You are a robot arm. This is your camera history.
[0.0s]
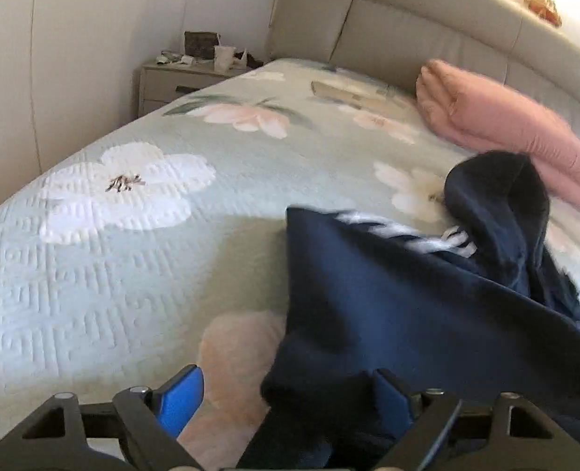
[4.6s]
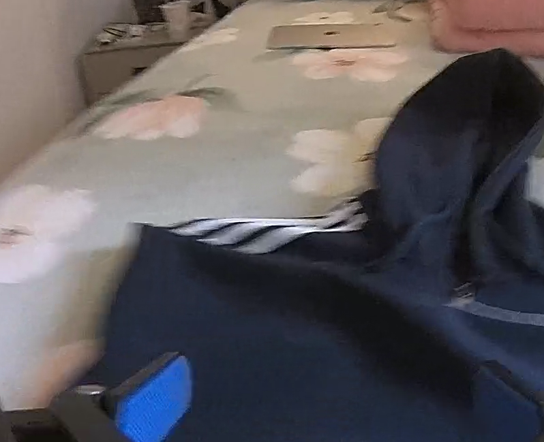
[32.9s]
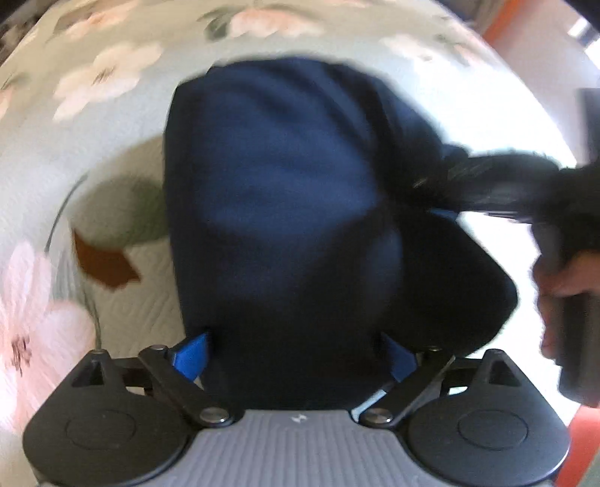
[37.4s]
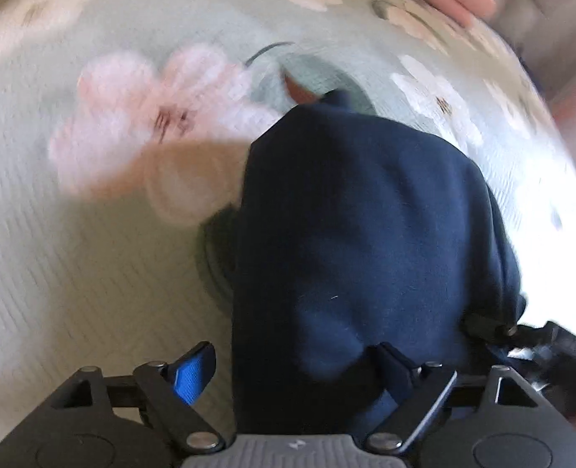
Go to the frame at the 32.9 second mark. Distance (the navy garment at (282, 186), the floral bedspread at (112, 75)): 403 millimetres
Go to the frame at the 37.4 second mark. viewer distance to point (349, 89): 335 millimetres
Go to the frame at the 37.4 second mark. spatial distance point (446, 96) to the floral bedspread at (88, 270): 564 millimetres
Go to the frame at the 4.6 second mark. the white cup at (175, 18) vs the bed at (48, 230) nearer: the bed
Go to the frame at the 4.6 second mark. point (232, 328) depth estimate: 337 millimetres
